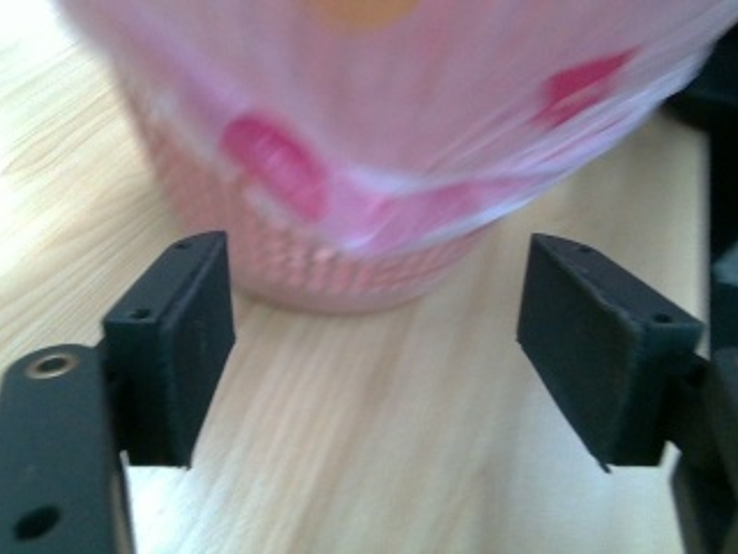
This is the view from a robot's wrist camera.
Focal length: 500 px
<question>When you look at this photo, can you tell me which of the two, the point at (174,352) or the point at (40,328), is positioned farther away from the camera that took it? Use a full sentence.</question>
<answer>Of the point at (174,352) and the point at (40,328), the one sitting further away is the point at (40,328).</answer>
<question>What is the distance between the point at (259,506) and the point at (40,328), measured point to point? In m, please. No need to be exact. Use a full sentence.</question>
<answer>The estimated distance from the point at (40,328) to the point at (259,506) is 0.13 m.</answer>
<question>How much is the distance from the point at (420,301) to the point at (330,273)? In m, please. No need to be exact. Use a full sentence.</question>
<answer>Taking depth into account, the point at (420,301) and the point at (330,273) are 0.07 m apart.</answer>
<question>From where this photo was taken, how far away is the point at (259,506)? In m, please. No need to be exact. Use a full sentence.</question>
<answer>The point at (259,506) has a depth from the camera of 0.20 m.</answer>
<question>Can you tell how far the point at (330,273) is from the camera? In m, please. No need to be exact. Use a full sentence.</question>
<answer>The camera is separated from the point at (330,273) by 0.21 m.</answer>
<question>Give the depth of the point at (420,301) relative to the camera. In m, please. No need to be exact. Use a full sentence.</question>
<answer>The z-distance from the camera to the point at (420,301) is 0.27 m.</answer>
